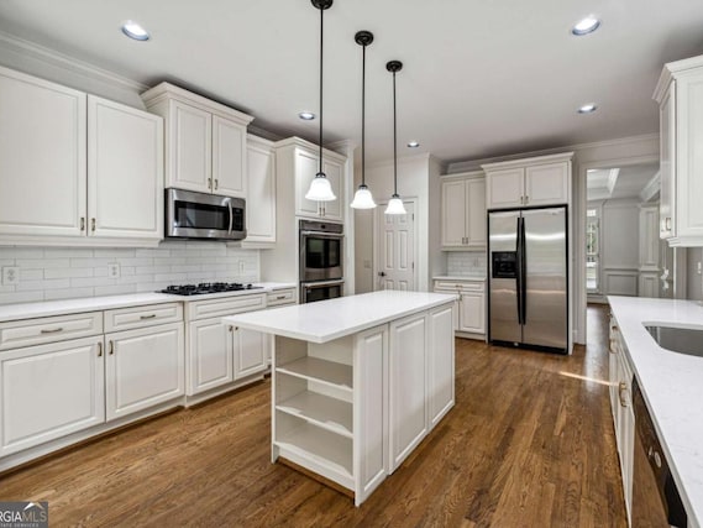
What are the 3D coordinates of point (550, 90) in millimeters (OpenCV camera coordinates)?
(1738, -1508, 2990)

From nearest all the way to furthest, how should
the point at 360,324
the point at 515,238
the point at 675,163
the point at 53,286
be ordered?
the point at 360,324 < the point at 675,163 < the point at 53,286 < the point at 515,238

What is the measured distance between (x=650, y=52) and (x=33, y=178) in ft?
13.8

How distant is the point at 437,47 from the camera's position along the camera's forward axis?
2410 mm

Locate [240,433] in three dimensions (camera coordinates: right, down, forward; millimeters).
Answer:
(-770, 1179, 2471)

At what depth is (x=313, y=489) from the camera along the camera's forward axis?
1869 mm

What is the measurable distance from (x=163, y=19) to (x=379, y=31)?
4.36 feet

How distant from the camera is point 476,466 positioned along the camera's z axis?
6.65 ft

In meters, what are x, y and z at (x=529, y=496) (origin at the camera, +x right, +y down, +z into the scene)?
(0.92, 1.20, 1.77)

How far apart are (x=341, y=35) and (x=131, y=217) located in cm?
203

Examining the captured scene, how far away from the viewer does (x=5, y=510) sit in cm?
179

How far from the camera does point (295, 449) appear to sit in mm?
2015

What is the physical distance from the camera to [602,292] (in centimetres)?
825

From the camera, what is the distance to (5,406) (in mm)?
2023

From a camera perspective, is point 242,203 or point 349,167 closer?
point 242,203

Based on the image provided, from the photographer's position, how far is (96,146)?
2.57 metres

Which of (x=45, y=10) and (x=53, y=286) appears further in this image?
(x=53, y=286)

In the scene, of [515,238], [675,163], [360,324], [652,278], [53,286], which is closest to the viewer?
[360,324]

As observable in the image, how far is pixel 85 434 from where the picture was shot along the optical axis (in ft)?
7.78

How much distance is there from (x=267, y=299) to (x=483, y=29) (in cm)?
276

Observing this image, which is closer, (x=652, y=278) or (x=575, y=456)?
(x=575, y=456)

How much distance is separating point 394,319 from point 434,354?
650 mm

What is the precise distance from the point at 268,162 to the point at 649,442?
3752 mm
